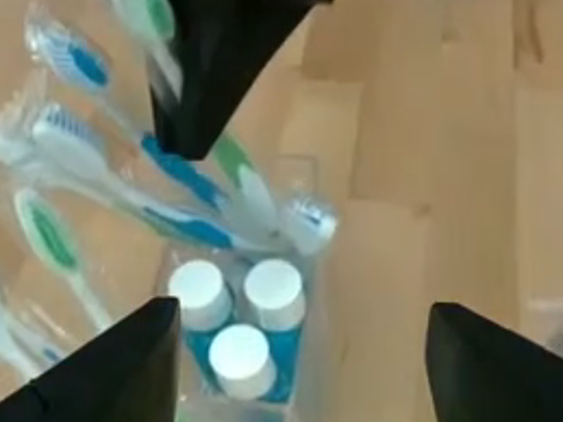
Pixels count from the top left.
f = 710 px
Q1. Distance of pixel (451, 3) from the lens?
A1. about 51.6 centimeters

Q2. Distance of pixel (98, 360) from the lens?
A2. about 8.1 centimeters

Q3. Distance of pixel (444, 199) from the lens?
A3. about 41.3 centimeters

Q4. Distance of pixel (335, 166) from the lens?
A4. about 43.8 centimeters

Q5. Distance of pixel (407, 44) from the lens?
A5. about 49.6 centimeters

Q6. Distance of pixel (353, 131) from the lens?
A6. about 45.3 centimeters

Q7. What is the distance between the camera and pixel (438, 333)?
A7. about 10.5 centimeters

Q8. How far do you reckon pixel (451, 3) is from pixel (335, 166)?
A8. about 17.1 centimeters

